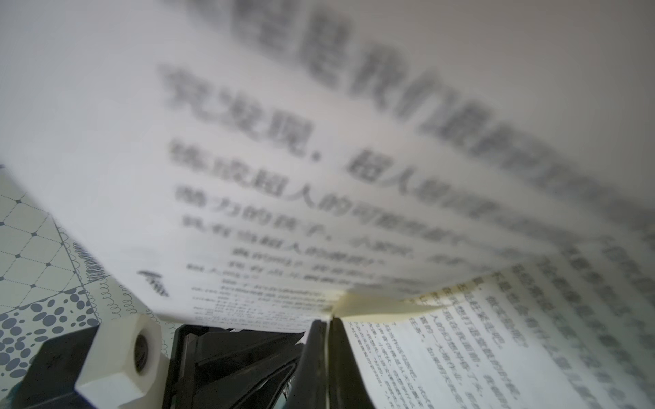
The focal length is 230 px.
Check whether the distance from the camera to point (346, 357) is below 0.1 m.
yes
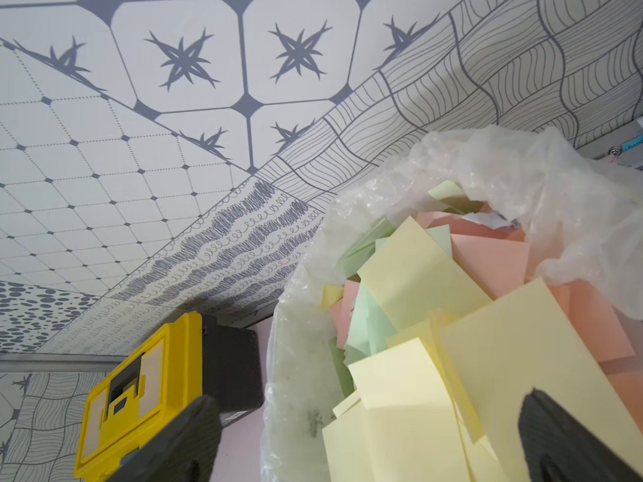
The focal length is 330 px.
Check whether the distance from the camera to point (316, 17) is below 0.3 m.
yes
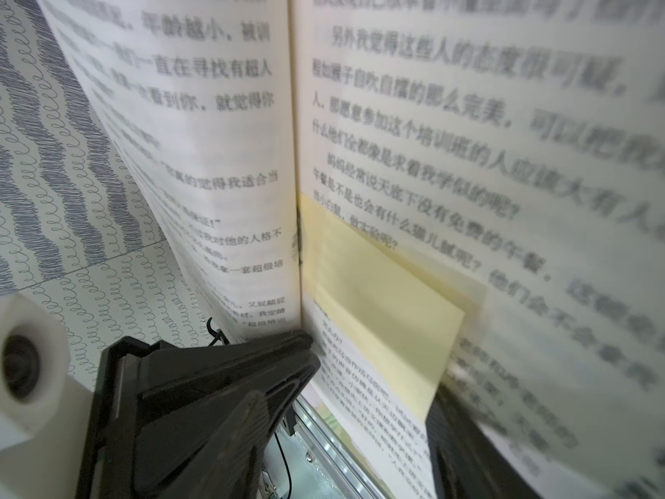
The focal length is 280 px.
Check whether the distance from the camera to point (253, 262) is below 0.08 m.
no
